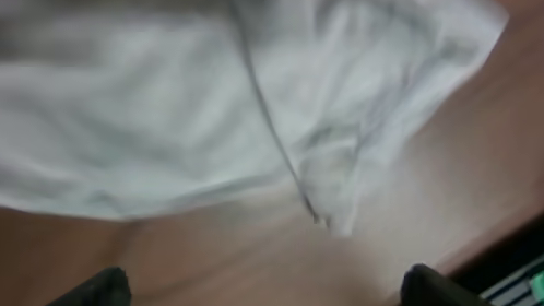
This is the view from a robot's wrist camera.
Work out which of the black rail near column 540, row 234 and the cream hem near column 188, row 93 is closer to the camera.
=> The cream hem.
how much further back is the point at column 351, row 237 compared to the point at column 202, row 47
Use inches.
=> 2.6 in.
Seen from the camera, which is farther off, the point at column 51, row 210 or the point at column 477, row 149?
=> The point at column 477, row 149.
Seen from the camera, which is farther off, the point at column 81, row 99 or the point at column 190, row 305?
=> The point at column 190, row 305.
